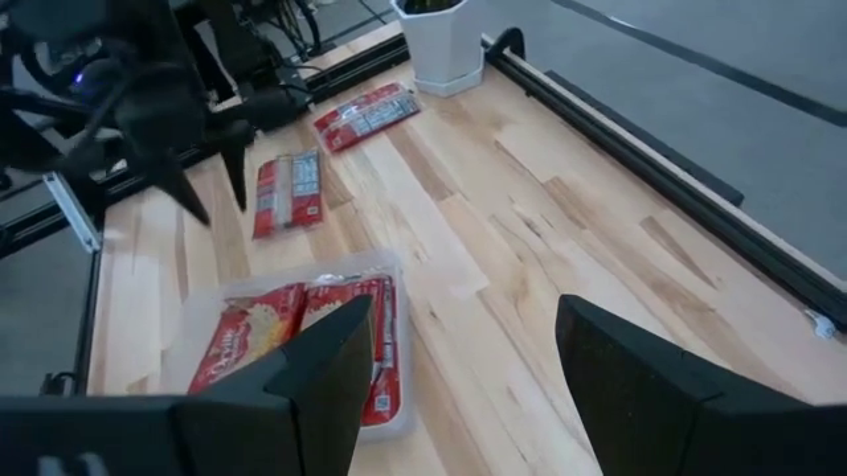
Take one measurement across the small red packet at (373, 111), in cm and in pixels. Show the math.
True size ≈ 17.5 cm
Edge pixels: (320, 138), (410, 93)
Size in pixels = √((410 − 320)² + (138 − 93)²) = 101 px
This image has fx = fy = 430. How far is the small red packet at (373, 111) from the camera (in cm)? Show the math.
Depth = focal length × true size ÷ size in pixels = 430 × 17.5 ÷ 101 = 74.5 cm
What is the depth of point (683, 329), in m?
0.400
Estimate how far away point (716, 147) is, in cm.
175.0
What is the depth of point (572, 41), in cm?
250.0
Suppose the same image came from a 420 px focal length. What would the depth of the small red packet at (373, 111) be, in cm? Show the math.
Depth = focal length × true size ÷ size in pixels = 420 × 17.5 ÷ 101 = 72.8 cm
